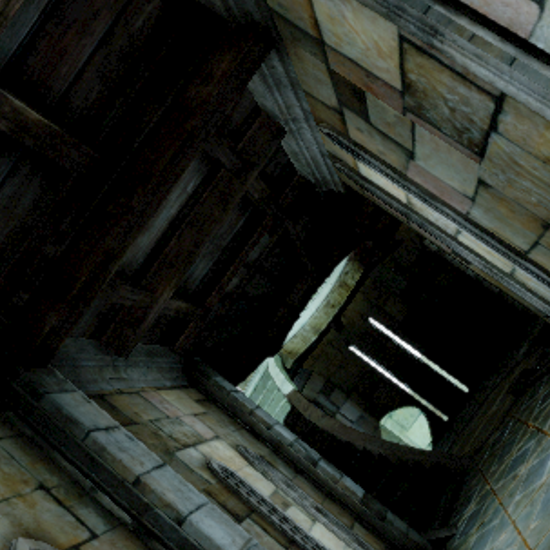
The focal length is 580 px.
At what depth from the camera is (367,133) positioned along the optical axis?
16.3 feet

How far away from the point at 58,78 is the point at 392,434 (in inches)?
525

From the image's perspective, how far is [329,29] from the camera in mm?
3701

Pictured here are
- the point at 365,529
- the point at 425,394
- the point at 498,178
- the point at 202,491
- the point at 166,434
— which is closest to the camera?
the point at 498,178

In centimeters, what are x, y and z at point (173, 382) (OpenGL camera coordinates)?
(-121, -134, -708)

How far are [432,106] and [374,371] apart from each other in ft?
41.6

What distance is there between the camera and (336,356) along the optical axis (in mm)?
15901

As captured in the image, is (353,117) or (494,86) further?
(353,117)

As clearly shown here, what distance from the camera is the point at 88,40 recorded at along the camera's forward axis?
3.79 metres

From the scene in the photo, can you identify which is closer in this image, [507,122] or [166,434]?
[507,122]

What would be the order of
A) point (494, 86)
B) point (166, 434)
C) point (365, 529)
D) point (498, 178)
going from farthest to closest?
point (365, 529), point (166, 434), point (498, 178), point (494, 86)

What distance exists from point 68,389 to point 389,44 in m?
3.27

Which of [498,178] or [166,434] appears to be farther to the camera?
[166,434]

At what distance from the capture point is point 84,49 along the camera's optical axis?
381cm

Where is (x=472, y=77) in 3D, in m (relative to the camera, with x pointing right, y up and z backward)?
(1.01, 0.98, -2.98)

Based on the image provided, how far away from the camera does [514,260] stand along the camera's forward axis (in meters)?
5.18

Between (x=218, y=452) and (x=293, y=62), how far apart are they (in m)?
3.72

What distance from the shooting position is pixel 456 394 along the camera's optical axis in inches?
594

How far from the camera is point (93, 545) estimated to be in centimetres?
322

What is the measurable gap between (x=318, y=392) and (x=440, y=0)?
14.3m

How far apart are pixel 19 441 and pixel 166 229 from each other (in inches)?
106

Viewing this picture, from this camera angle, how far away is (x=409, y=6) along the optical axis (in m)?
2.84

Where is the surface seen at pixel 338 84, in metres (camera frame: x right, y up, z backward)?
(0.49, 1.38, -4.43)
